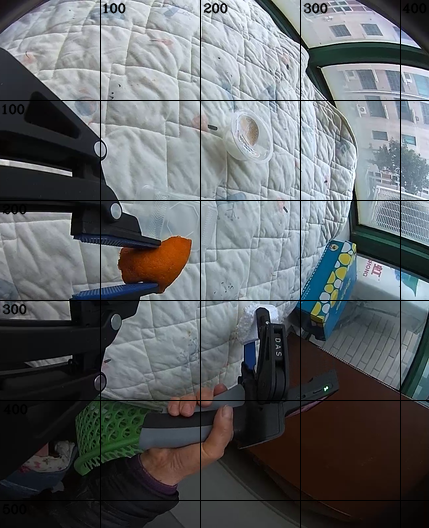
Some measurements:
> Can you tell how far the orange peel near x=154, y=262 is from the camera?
113 mm
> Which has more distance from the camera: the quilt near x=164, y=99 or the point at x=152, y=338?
The point at x=152, y=338
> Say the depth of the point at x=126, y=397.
227 mm
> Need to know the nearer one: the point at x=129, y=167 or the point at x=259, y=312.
The point at x=129, y=167
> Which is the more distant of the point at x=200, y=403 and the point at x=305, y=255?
The point at x=305, y=255
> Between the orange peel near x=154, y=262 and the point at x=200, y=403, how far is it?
149 mm
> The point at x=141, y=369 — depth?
234 mm
